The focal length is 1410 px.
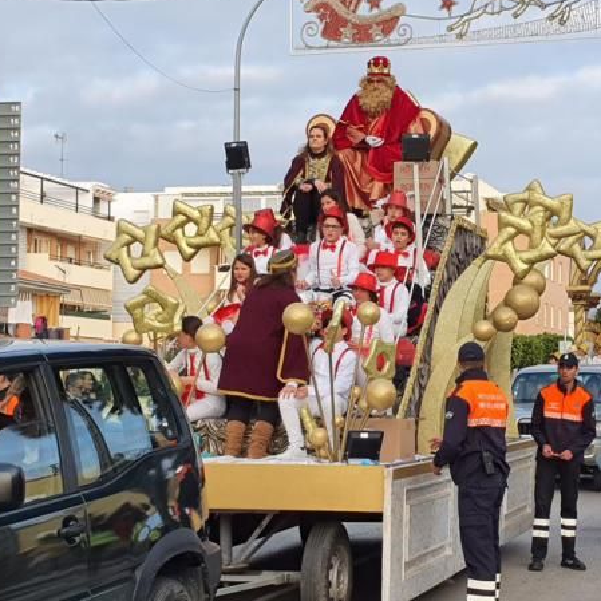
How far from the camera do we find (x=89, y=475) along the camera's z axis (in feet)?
19.2

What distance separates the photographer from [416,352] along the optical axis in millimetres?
10902

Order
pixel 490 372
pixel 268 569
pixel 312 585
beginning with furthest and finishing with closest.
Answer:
pixel 490 372
pixel 268 569
pixel 312 585

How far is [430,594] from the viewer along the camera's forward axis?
1093 centimetres

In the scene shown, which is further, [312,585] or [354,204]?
[354,204]

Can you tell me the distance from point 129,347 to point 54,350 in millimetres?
733

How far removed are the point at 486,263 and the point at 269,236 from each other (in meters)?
1.88

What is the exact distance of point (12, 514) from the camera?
17.0 feet

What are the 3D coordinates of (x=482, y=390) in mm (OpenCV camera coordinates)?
(1148, 566, 8824)

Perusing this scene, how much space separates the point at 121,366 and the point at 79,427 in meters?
0.65

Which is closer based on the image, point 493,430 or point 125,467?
point 125,467

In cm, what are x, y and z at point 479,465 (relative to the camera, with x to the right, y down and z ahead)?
(112, 103, 875)

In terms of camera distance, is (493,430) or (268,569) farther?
(268,569)

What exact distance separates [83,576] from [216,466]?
3.28 meters

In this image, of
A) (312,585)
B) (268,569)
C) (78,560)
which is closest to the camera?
(78,560)

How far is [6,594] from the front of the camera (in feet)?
16.6

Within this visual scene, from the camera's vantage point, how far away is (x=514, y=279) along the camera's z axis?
11449 mm

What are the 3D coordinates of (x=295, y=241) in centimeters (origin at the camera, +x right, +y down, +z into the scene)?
(-5, -55, 1321)

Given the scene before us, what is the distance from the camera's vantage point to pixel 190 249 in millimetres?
12905

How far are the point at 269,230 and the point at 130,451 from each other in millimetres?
6051

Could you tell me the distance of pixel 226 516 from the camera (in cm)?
944

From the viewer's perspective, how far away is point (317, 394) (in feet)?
30.5

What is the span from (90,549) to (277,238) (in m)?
6.89
